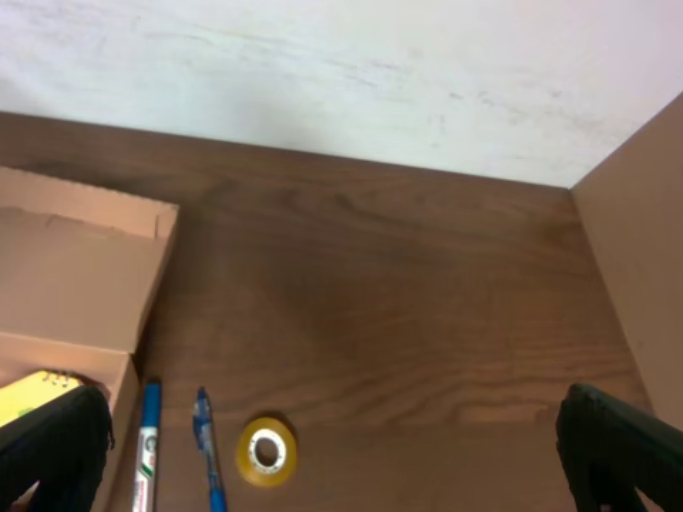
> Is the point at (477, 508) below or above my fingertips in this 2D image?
below
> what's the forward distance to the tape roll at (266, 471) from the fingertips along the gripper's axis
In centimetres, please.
21.8
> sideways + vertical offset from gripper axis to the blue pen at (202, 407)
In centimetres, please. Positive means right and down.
(-12.1, 23.7)
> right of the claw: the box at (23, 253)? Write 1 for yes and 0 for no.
0
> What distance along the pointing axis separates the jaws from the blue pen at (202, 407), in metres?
0.258
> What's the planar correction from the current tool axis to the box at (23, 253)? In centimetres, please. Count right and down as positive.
(-26.4, 9.1)
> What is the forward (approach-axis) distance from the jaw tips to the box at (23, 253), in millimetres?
282
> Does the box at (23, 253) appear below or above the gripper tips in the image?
above
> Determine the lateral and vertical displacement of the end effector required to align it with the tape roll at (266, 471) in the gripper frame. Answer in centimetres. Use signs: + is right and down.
(-5.8, 27.3)
